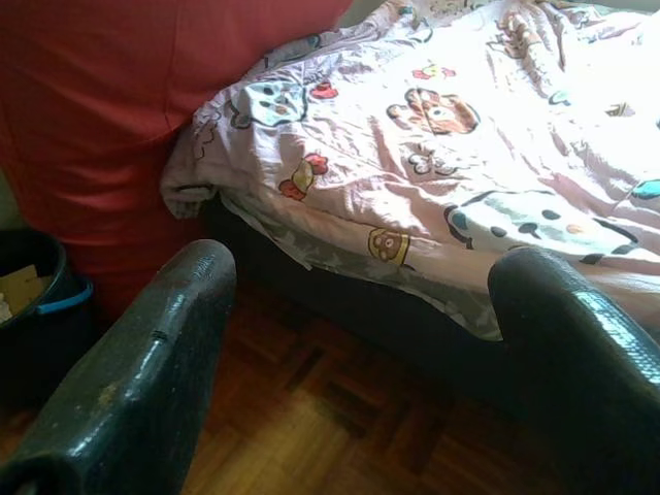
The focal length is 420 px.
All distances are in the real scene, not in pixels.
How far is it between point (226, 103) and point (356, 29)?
52.4cm

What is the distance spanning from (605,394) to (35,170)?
2.987ft

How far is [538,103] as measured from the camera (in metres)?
0.879

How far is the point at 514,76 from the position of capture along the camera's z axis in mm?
1018

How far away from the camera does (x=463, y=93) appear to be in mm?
933

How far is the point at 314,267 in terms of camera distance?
2.903 feet

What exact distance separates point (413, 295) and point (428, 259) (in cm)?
23.3

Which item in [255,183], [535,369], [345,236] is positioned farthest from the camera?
[255,183]

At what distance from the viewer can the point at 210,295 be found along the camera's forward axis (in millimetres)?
81

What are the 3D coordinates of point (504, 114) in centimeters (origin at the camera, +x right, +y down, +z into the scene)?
(35.9, -28.0, 86.2)

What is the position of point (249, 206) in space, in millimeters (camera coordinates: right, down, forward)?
(-173, -88, 868)

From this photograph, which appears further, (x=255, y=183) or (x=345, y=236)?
(x=255, y=183)

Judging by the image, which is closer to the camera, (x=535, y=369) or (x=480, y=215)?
(x=535, y=369)

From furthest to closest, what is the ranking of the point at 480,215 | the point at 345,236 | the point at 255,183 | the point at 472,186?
the point at 255,183 > the point at 345,236 > the point at 472,186 > the point at 480,215

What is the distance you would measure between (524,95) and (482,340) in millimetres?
560

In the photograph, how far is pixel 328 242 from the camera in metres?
0.745

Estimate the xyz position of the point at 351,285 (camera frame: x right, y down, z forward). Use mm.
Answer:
(38, 73, 851)

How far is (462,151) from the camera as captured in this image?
29.04 inches

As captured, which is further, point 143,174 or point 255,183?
point 143,174

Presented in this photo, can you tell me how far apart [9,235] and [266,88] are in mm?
631

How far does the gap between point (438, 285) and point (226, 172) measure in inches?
18.42

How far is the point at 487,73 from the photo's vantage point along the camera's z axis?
103.4 cm

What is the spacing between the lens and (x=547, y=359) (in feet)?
0.252
